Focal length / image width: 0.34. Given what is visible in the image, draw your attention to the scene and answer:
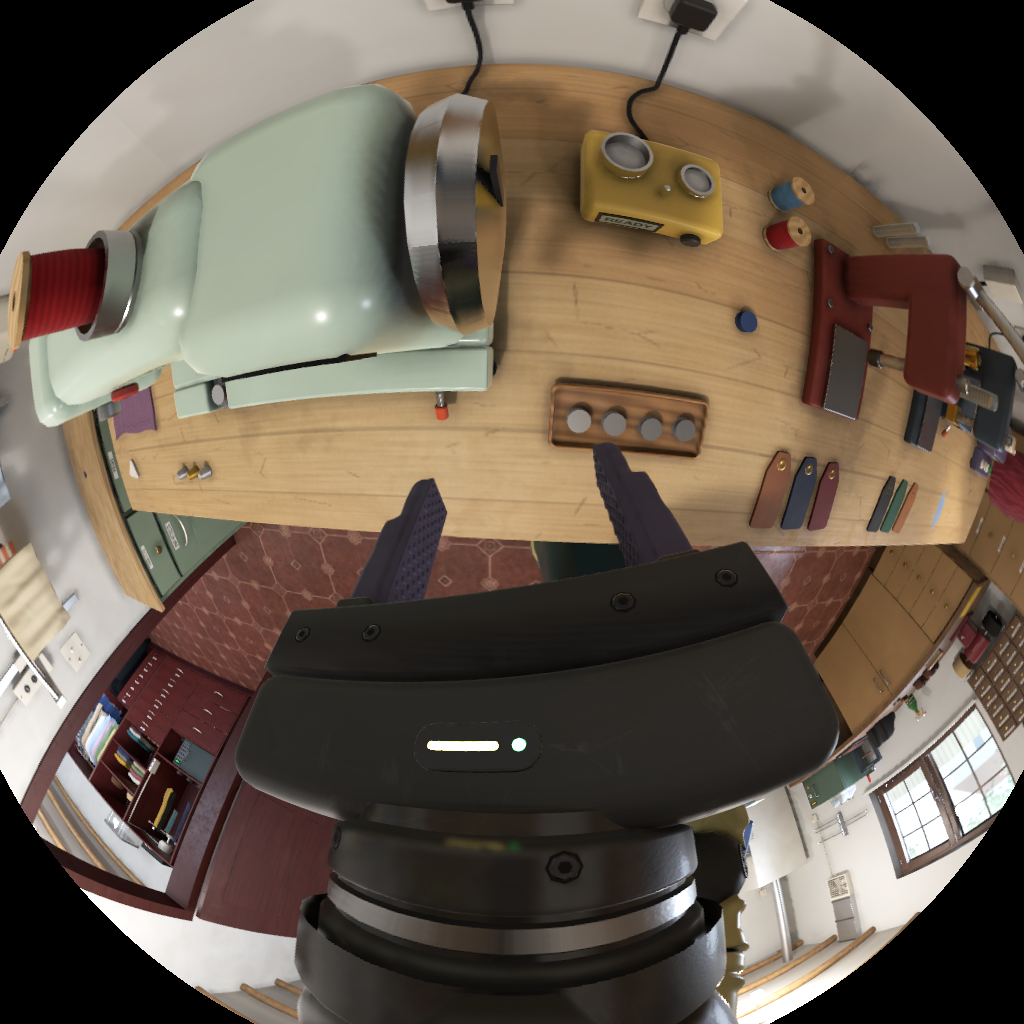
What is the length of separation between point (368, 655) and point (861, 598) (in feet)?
9.437

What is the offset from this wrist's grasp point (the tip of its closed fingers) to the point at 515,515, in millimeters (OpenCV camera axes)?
(3, 18, 261)

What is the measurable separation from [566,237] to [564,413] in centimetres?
19.0

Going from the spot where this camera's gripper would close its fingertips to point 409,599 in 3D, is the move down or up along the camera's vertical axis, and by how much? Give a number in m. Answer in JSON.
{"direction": "down", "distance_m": 0.042}

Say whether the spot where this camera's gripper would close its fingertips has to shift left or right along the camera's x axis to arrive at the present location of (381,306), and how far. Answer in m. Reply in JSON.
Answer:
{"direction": "left", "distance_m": 0.043}

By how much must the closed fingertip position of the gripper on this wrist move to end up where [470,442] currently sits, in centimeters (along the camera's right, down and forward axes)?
(-4.7, -6.2, 22.1)

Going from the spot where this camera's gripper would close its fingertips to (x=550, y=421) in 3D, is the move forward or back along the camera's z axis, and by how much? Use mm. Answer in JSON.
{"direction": "forward", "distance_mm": 195}

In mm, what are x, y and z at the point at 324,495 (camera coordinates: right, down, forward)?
(-248, -22, 410)

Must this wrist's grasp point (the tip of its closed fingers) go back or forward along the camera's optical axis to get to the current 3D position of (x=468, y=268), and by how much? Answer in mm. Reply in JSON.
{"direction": "back", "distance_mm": 69}

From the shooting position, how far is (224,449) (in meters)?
0.380

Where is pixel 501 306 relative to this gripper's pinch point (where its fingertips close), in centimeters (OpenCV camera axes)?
(-1.2, -19.1, 15.2)

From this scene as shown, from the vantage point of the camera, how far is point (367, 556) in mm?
1523

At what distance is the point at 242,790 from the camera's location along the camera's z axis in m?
1.092

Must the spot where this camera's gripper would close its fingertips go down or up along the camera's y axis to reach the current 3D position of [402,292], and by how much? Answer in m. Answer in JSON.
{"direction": "up", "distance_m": 0.061}

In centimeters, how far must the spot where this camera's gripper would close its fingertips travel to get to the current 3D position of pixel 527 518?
26.4

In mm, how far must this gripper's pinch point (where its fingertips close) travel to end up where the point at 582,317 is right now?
248

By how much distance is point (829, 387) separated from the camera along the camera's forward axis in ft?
0.917

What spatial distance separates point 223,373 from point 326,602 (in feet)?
6.318

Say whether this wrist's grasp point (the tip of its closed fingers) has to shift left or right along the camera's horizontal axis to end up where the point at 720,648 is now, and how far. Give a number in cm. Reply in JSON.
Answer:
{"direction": "right", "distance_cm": 3.1}

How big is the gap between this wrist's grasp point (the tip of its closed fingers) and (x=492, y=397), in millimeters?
225
